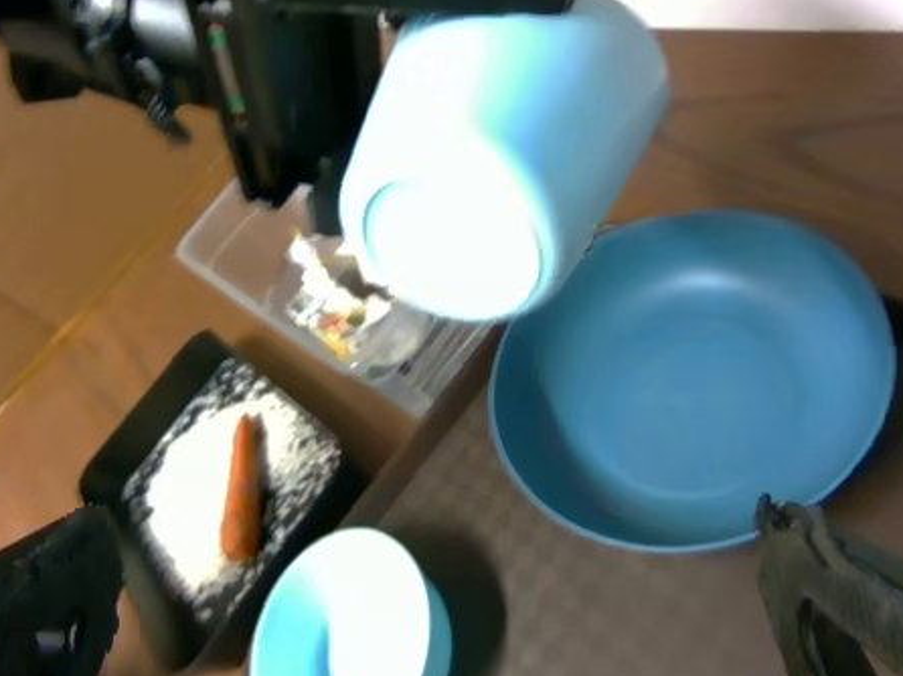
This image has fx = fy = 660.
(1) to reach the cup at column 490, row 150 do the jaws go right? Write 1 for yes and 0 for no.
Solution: 1
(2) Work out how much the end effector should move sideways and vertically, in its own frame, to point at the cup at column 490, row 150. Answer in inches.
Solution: 0.6 right and 1.8 up
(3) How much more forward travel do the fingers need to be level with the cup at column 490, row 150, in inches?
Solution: 2.9
